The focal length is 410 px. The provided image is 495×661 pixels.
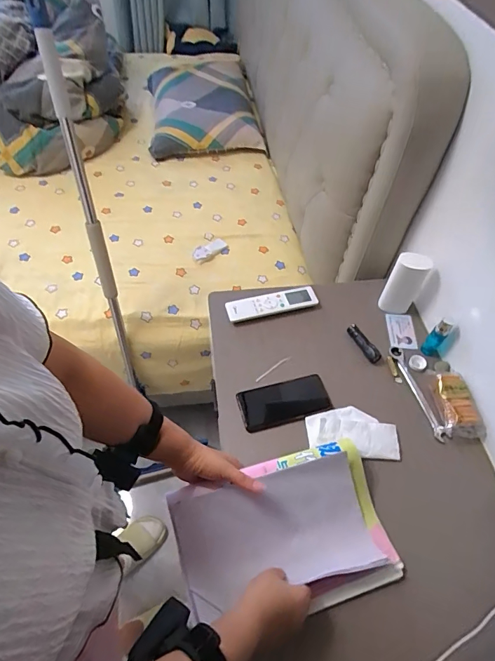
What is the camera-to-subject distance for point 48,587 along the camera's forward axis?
0.246 m

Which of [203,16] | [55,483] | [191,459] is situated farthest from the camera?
[203,16]

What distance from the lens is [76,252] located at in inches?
47.10

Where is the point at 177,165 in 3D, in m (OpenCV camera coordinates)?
(-0.242, -0.568, 1.398)

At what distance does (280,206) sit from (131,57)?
1.030m

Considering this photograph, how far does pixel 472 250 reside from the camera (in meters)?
0.716

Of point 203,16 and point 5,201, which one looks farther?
point 203,16

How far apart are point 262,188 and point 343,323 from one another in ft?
2.384

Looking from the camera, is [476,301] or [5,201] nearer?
[476,301]

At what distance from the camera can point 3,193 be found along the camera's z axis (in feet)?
4.291

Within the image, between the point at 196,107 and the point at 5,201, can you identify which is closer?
the point at 5,201

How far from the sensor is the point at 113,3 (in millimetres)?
1684

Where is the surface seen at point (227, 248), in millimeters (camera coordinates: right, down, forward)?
(-61, -252, 1241)

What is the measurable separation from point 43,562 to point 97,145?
1441mm

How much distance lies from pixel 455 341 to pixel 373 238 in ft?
0.974

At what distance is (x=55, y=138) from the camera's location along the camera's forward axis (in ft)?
4.195

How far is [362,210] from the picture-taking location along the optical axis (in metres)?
0.901

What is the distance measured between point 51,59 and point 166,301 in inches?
22.88

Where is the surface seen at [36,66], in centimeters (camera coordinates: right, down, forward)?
(-66.6, -83.5, 128.5)

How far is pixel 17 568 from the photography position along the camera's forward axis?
9.09 inches

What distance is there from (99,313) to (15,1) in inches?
41.21

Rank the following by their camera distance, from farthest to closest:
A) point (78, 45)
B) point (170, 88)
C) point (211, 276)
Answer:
point (170, 88) > point (78, 45) > point (211, 276)

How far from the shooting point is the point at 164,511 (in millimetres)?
1379
